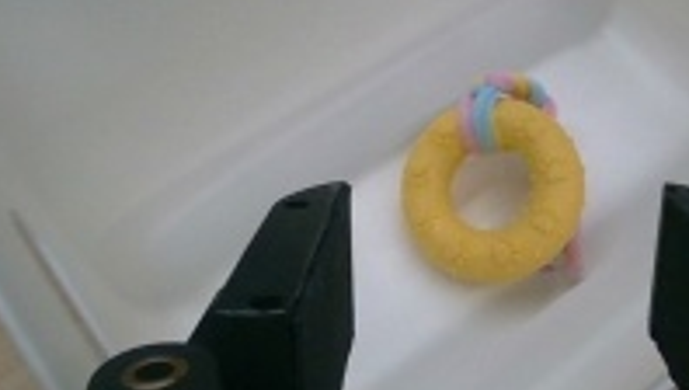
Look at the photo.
Query: What's the z-distance of the surface at (220,342) from the camera?
Options: 8 centimetres | 16 centimetres | 11 centimetres | 5 centimetres
Result: 8 centimetres
Query: Would you say the surface at (461,207) or the surface at (19,325) is farther from the camera?
Options: the surface at (19,325) | the surface at (461,207)
Result: the surface at (461,207)
Query: What's the camera depth reading for the surface at (502,248)?
Options: 26 centimetres | 10 centimetres | 16 centimetres | 6 centimetres
Result: 26 centimetres
Query: Given 10 centimetres, is the surface at (551,322) nearer the camera than that?
Options: Yes | No
Result: No
